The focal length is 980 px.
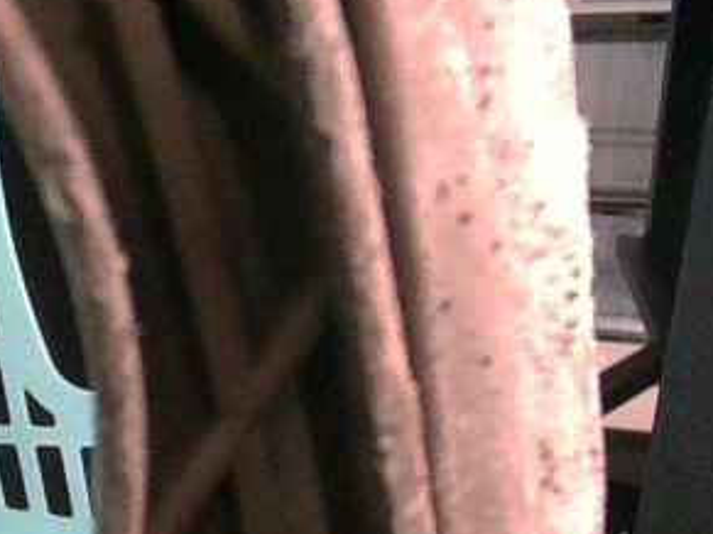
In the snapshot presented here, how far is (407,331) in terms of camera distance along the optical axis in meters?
0.077

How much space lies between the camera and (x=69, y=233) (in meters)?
0.073

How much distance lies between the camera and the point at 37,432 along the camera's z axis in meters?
0.271

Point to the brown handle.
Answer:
(420, 280)

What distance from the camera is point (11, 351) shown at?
0.879ft

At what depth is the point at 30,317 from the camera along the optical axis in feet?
0.867
